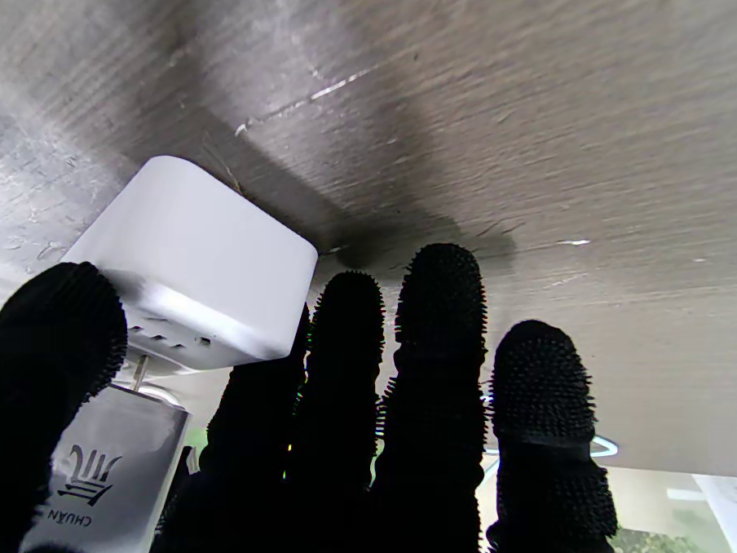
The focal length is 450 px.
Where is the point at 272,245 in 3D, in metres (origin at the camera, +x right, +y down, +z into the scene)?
(-0.021, -0.007, 0.097)

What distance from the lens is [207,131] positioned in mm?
81

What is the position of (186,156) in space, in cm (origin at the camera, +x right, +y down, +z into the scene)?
(-3.7, -2.4, 8.7)

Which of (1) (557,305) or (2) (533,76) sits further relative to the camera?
(1) (557,305)

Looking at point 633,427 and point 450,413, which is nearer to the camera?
point 450,413

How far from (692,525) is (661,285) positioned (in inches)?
13.82

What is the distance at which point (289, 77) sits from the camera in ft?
0.23

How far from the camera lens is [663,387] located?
190 millimetres

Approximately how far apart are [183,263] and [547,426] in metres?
0.07

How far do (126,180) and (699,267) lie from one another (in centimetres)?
12.9

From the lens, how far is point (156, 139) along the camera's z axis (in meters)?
0.08

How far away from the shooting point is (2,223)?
123 millimetres

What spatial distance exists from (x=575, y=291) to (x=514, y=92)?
71 mm

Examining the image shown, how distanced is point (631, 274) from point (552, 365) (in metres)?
0.04

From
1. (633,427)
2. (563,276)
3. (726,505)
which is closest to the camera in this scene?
(563,276)

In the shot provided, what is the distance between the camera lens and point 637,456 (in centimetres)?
33.7

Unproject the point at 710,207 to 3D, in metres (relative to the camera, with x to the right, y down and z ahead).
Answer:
(0.061, -0.012, 0.089)

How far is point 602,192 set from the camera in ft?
0.29

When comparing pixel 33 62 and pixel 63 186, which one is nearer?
pixel 33 62

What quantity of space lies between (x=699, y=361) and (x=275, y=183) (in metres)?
0.15

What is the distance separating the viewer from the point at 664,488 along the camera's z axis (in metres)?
0.38

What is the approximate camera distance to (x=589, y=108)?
72 millimetres

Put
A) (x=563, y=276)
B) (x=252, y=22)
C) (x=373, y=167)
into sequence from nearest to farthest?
(x=252, y=22) → (x=373, y=167) → (x=563, y=276)
